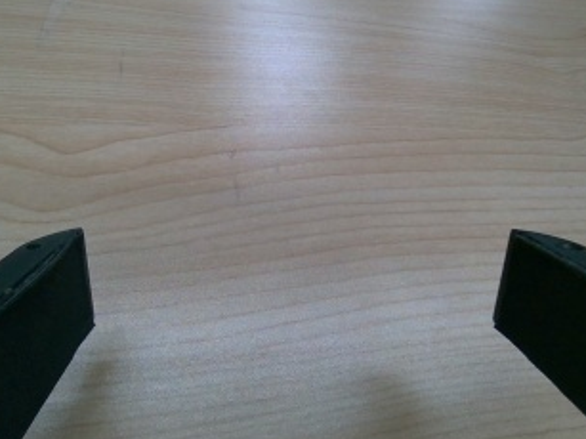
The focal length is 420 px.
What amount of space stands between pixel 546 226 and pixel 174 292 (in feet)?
0.441

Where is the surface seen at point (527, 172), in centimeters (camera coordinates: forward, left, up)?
(17.5, -9.4, 1.9)

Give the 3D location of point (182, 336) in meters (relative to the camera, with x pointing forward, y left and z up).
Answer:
(0.108, 0.030, -0.031)

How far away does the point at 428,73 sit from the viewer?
20.6 centimetres

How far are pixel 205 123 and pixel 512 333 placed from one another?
120 mm

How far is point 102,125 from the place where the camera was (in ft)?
0.480

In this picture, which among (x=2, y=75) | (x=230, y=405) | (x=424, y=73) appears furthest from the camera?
(x=424, y=73)

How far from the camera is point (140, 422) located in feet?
0.309

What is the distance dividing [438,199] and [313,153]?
48mm

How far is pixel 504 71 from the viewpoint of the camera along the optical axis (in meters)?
0.219

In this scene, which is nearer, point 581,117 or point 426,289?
point 426,289

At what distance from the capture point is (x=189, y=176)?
0.459 ft

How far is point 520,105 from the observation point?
0.667 feet

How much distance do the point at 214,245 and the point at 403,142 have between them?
91 mm

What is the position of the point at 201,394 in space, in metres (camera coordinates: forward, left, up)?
(0.101, 0.023, -0.043)

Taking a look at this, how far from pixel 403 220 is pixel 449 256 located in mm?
19

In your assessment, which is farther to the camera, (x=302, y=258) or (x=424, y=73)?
(x=424, y=73)

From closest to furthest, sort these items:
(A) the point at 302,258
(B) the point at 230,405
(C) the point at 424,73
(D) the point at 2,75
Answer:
(B) the point at 230,405 → (A) the point at 302,258 → (D) the point at 2,75 → (C) the point at 424,73

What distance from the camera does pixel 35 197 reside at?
4.85 inches

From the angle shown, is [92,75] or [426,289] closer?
[426,289]

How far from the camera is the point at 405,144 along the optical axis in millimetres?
171

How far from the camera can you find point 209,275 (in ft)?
0.394

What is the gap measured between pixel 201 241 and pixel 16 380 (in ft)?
0.232
